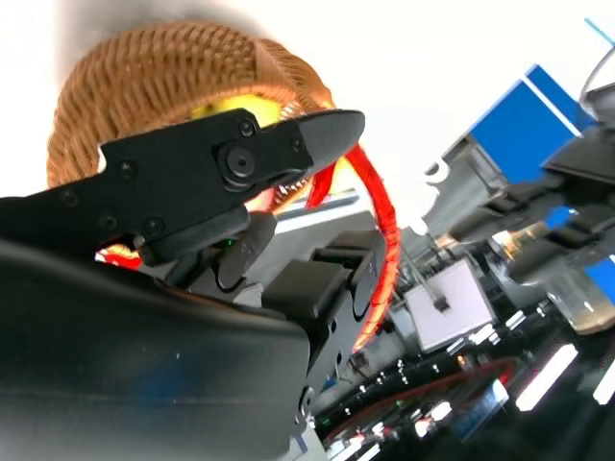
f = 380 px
* **est. distance point (x=375, y=351) to the basket near (x=135, y=78):** 17 feet
* **point (x=402, y=328) distance from lens:** 16 feet
* **depth of point (x=501, y=309):** 17 feet
* **distance camera to point (x=375, y=351):** 16 feet
* **point (x=542, y=417) distance from lens:** 13 feet
* **point (x=577, y=392) depth estimate:** 13 feet
* **further back: point (x=129, y=117) or point (x=203, y=176):** Point (x=129, y=117)
